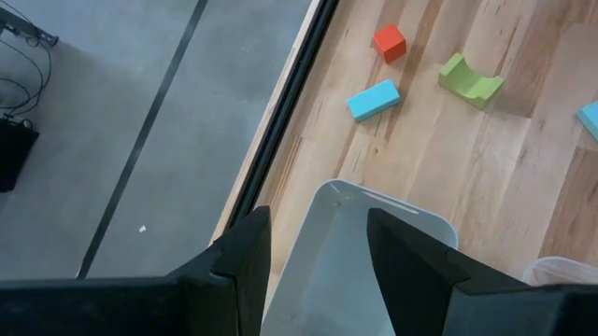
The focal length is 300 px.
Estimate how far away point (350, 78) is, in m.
0.410
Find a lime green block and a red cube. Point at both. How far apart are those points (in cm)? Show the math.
Lime green block: pixel (476, 88), depth ≈ 33.5 cm
Red cube: pixel (389, 38), depth ≈ 37.2 cm
Gap in the image plane ≈ 11.3 cm
Depth gap = 37.2 - 33.5 = 3.7 cm
Distance = √(gap in the image plane² + depth gap²) = √(11.3² + 3.7²) = 11.9 cm
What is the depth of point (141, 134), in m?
1.778
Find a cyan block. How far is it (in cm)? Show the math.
Location: (380, 96)
Edge pixels: (351, 111), (396, 89)
Size in the image = √((396 - 351)² + (111 - 89)²) = 50 px
Actual size ≈ 6.0 cm
Depth = focal length × actual size / size in the image = 300 × 6.0 / 50 = 36.0 cm
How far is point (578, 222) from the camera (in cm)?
29.3
